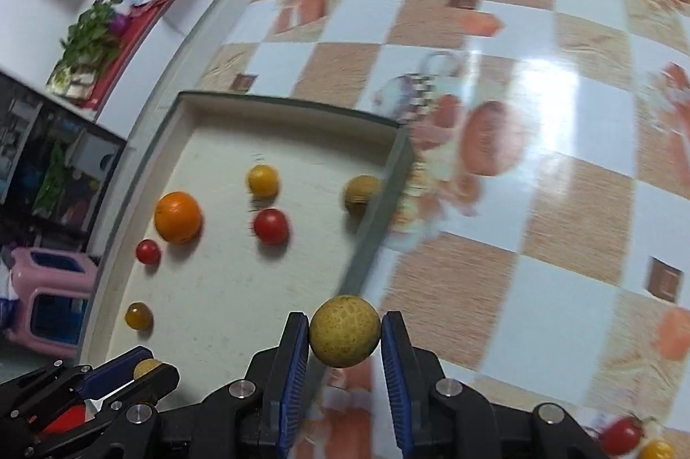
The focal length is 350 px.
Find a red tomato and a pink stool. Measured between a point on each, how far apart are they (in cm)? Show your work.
Red tomato: pixel (272, 225), depth: about 20.2 cm
Pink stool: pixel (53, 283), depth: about 82.8 cm
Offset across the image: about 91.7 cm
Depth offset = 82.8 - 20.2 = 62.6 cm
Straight-line distance = sqrt(offset across the image^2 + depth offset^2) = sqrt(91.7^2 + 62.6^2) = 111.0 cm
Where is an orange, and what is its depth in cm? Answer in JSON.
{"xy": [178, 214], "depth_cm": 22.2}
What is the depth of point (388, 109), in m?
0.219
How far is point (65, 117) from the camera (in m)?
0.978
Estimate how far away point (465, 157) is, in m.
0.191
